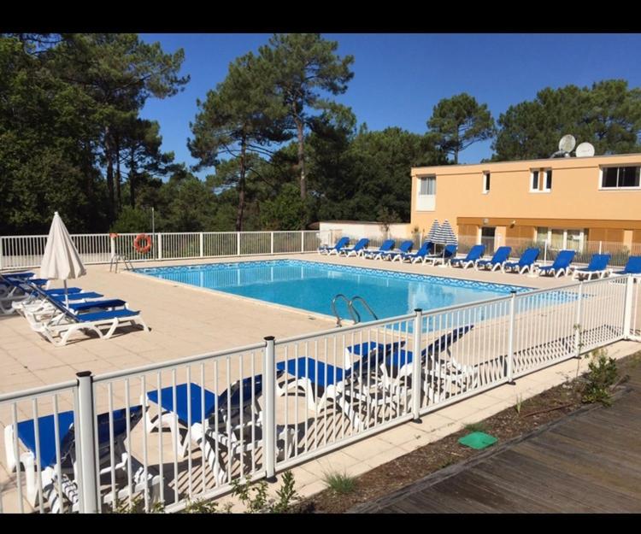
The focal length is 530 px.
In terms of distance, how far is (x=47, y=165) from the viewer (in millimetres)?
23109

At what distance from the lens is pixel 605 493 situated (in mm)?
3600

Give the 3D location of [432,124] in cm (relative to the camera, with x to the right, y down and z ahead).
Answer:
(841, -1076, 4016)

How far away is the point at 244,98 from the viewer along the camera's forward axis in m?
31.5

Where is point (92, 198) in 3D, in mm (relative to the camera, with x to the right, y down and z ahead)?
(-11609, -3485, 27156)

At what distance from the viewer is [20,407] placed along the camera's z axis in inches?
204

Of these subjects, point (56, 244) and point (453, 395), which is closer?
point (453, 395)

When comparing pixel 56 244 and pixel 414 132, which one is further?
pixel 414 132

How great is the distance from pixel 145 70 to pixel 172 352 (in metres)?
27.2

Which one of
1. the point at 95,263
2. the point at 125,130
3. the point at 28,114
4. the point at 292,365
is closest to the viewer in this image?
the point at 292,365

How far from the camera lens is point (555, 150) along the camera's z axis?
38.3 meters

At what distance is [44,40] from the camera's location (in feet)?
86.0

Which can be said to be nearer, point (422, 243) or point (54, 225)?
point (54, 225)

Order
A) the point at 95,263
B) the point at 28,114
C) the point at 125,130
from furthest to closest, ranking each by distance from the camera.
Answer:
the point at 125,130, the point at 28,114, the point at 95,263

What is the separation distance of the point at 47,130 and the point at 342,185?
20282 millimetres

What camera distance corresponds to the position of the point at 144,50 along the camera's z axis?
3050cm

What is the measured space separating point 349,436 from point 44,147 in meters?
23.6

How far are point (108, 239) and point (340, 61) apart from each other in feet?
65.3

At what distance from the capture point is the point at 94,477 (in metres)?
2.93

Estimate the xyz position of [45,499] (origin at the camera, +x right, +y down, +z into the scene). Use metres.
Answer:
(-1.81, 1.53, 3.52)

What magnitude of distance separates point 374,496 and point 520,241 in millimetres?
20142

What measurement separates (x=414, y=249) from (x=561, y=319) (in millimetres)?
18029

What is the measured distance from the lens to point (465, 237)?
2366cm
